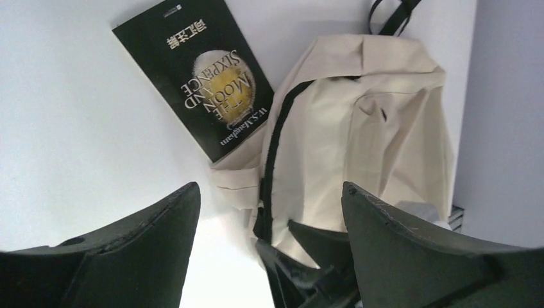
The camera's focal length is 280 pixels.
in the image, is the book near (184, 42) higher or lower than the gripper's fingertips Higher.
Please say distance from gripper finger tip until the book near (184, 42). ~0.19 m.
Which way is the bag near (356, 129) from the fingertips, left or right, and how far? Right: 0.12 m.
